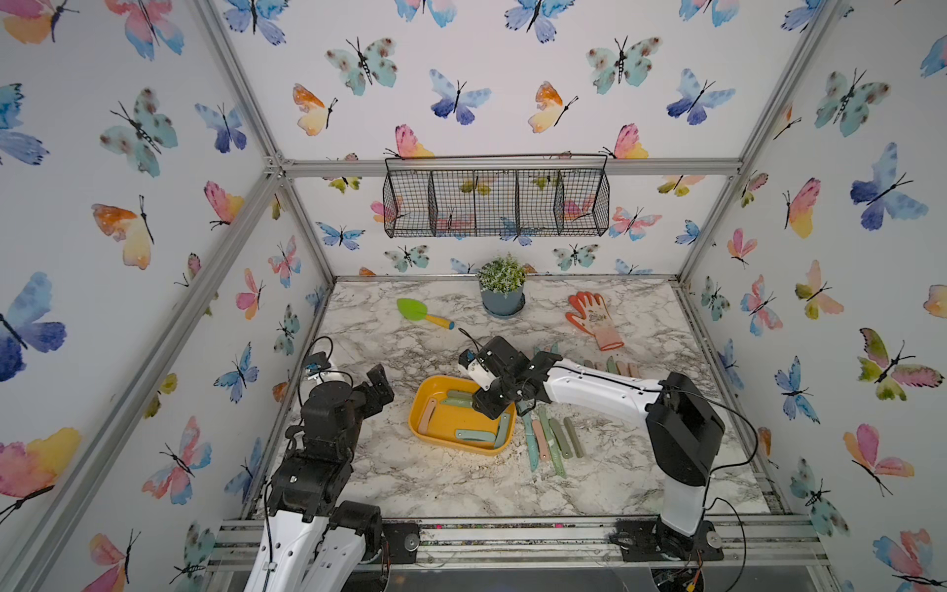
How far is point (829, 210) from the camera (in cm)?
77.1
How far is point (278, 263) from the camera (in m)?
1.005
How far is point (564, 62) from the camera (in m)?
0.802
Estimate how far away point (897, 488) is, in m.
0.613
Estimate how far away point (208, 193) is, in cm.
76.2
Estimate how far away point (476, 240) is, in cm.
118.4
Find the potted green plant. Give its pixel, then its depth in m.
(502, 280), 1.010 m
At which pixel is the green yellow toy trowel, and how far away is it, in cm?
(414, 310), 115.9 cm
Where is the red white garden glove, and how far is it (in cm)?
(592, 314), 111.3 cm
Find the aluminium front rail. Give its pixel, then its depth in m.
(445, 544), 0.765 m
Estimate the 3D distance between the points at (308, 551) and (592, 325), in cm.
86.1
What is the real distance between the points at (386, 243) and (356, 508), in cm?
77.2
